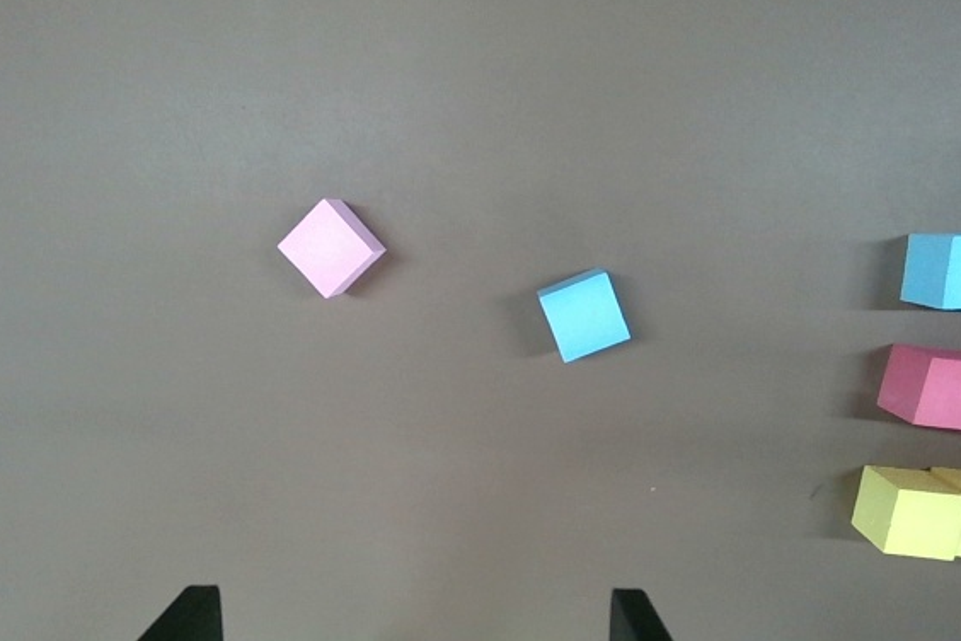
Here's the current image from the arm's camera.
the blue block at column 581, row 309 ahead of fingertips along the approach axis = 402mm
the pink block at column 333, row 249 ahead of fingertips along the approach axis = 415mm
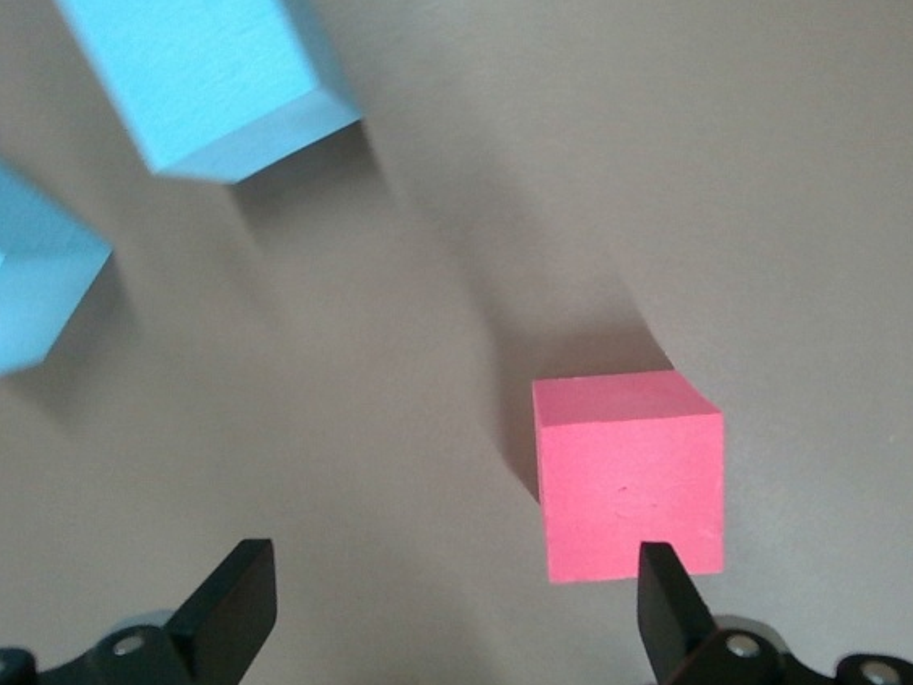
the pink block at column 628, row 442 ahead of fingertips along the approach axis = 51mm
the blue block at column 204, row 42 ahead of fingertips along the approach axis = 41mm
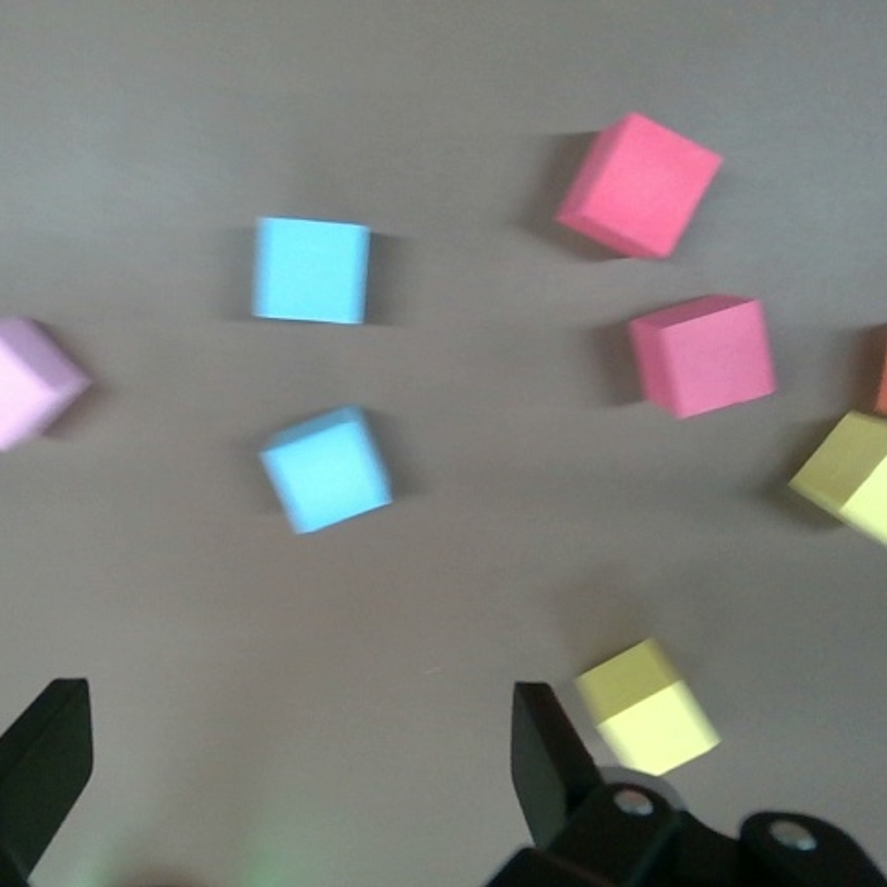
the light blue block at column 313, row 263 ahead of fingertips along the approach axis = 286mm
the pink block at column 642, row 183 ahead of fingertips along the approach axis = 272mm
